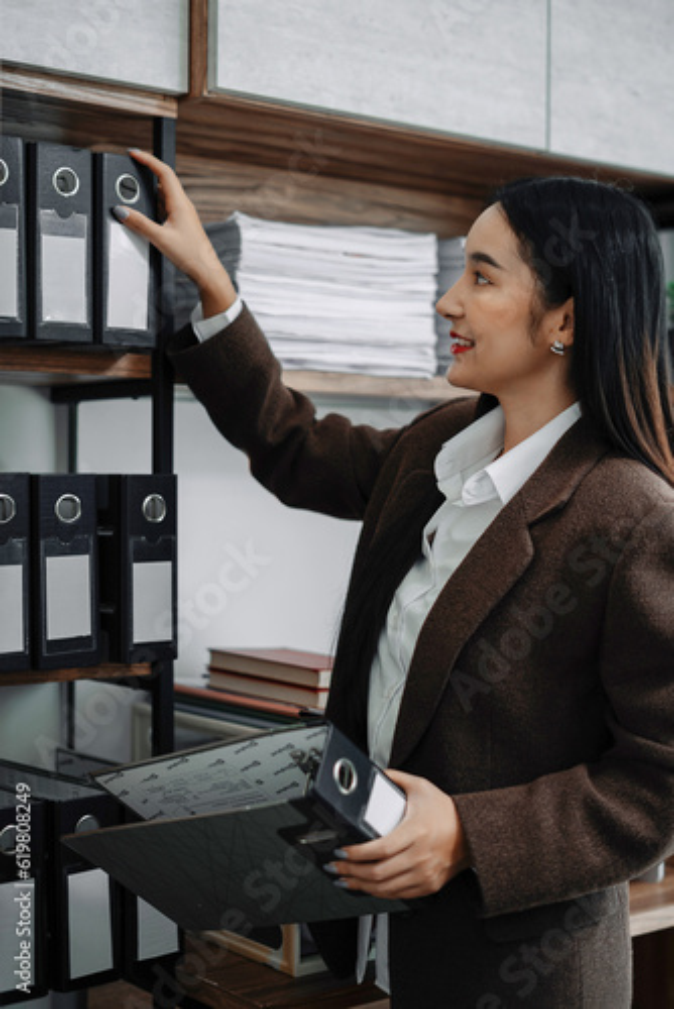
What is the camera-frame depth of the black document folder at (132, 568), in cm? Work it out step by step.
Edge pixels: (136, 475), (136, 662)
Physical span across the line of sight ≈ 23.6 cm
Span in the image = 662 - 475 = 187 px
Focal length ≈ 1260 px
Distance = focal length · physical span / span in the image = 1260 · 23.6 / 187 = 159.0 cm
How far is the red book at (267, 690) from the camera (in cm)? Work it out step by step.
Edge pixels: (207, 680), (326, 701)
Physical span across the line of sight ≈ 18.6 cm
Span in the image = √((326 - 207)² + (701 - 680)²) = 121 px
Distance = focal length · physical span / span in the image = 1260 · 18.6 / 121 = 193.7 cm
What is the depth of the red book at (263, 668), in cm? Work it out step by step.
Edge pixels: (208, 654), (331, 674)
Physical span across the line of sight ≈ 19.2 cm
Span in the image = √((331 - 208)² + (674 - 654)²) = 125 px
Distance = focal length · physical span / span in the image = 1260 · 19.2 / 125 = 193.5 cm
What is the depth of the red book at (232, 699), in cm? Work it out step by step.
Edge pixels: (174, 689), (299, 715)
Physical span across the line of sight ≈ 19.6 cm
Span in the image = √((299 - 174)² + (715 - 689)²) = 128 px
Distance = focal length · physical span / span in the image = 1260 · 19.6 / 128 = 192.9 cm
